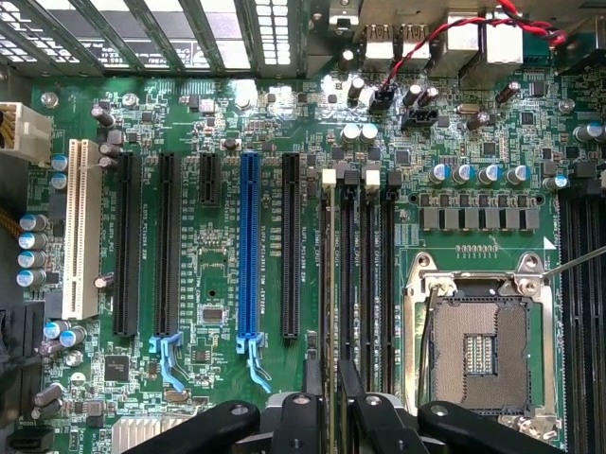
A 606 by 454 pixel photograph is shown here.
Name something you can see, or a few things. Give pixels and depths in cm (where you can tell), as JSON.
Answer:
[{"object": "open processor socket", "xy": [478, 345], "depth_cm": 18.8}, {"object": "ram", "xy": [331, 285]}]

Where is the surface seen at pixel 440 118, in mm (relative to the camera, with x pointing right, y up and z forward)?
(73, 59, 196)

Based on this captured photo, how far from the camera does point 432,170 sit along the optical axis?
18.9 cm

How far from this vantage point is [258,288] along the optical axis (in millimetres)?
188

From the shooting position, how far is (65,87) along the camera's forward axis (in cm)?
19.4

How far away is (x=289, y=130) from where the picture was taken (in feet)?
0.639

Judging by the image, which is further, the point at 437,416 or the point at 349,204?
the point at 349,204

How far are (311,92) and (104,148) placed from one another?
0.108 meters

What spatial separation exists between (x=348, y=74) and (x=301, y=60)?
0.030m

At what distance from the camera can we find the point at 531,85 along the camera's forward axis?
197 millimetres

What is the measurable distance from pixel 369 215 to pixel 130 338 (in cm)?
13.6

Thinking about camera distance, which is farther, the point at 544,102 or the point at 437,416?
the point at 544,102

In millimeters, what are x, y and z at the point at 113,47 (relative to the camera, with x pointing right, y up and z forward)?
(-88, 86, 172)

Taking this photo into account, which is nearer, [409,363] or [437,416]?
[437,416]

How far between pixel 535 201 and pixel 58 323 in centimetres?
24.9

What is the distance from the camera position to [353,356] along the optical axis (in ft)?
0.610

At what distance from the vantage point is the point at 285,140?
194 millimetres

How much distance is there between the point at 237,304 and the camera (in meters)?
0.189
